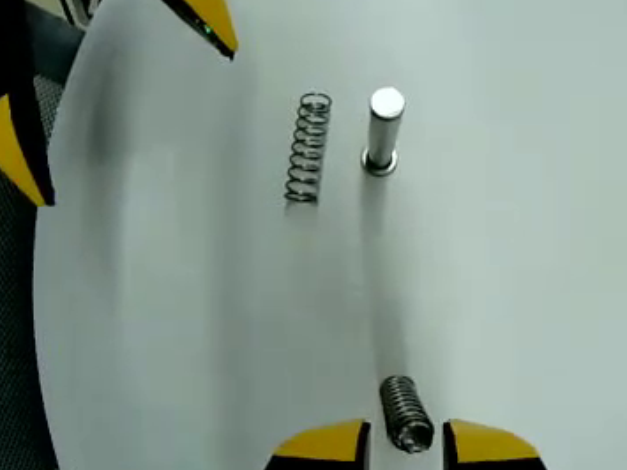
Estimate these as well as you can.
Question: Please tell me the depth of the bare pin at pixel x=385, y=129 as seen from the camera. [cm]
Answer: 12.5 centimetres from the camera.

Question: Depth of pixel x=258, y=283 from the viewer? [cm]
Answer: Close to 17.2 centimetres.

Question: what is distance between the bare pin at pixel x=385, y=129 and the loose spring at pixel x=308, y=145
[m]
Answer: 0.057 metres or so.

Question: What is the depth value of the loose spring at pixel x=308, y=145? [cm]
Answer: Maybe 17.4 centimetres.

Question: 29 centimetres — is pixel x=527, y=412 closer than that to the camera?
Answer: Yes.

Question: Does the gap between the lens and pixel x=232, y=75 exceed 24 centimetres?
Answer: No.

